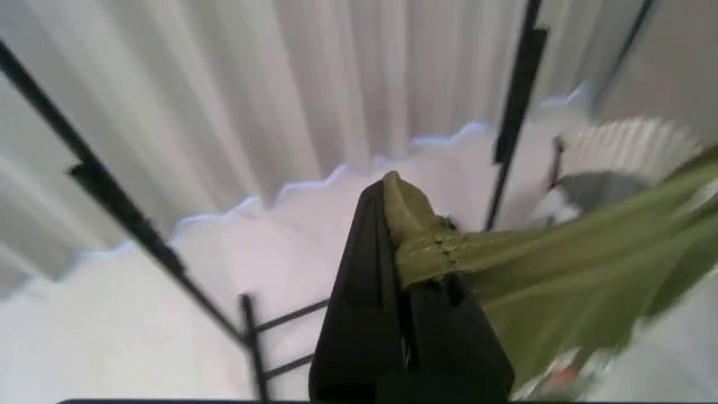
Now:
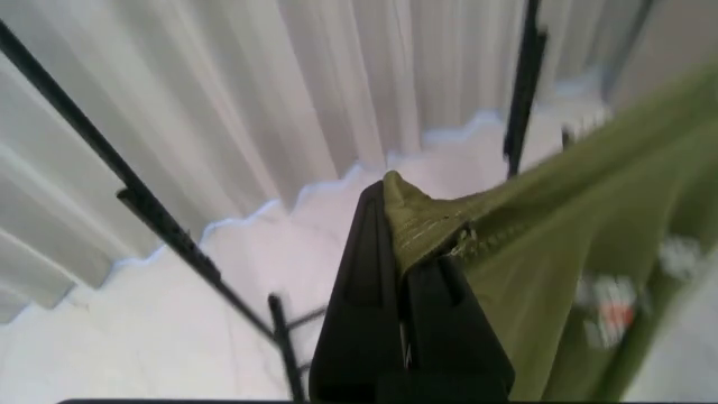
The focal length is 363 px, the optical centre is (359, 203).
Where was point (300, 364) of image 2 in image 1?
[269, 368]
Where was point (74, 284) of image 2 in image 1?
[29, 275]
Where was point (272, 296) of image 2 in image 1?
[244, 296]
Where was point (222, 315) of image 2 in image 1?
[190, 315]
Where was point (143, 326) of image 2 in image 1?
[102, 322]
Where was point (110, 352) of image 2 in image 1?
[63, 350]
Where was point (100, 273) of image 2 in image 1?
[59, 263]
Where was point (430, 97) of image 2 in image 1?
[421, 100]
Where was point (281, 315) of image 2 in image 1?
[251, 317]
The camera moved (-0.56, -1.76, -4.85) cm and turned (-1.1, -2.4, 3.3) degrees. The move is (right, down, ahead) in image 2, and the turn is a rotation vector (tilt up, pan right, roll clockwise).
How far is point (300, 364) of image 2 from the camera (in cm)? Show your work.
Match in image 1: (269, 368)
Lens distortion: small
With the camera's turn undone = (269, 368) rotated by (1.1, 2.4, -3.3) degrees = (295, 363)
Parallax in x = 295 - 300 = -5 px, too small to triangulate
Depth ≈ 106.4 cm
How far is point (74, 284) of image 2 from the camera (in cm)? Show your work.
Match in image 1: (29, 275)
Lens distortion: too large to triangulate
Depth ≈ 137.7 cm
